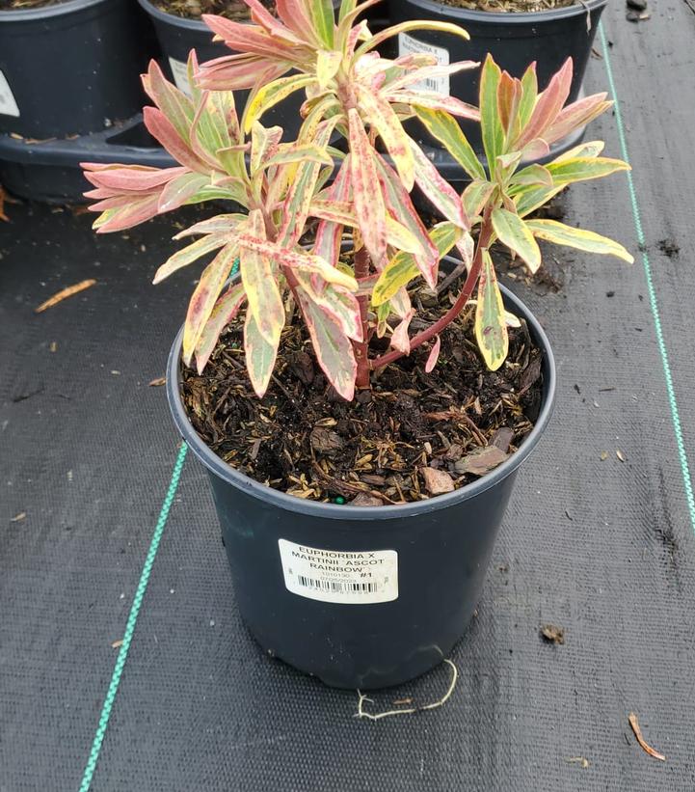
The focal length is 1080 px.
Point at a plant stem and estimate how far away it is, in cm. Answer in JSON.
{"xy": [455, 307], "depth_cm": 47.3}
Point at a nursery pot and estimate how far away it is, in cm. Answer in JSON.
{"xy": [360, 559], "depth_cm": 47.9}
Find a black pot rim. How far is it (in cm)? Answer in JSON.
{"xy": [346, 508], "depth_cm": 44.6}
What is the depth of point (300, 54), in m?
0.40
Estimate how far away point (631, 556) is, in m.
0.63
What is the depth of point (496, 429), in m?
0.50
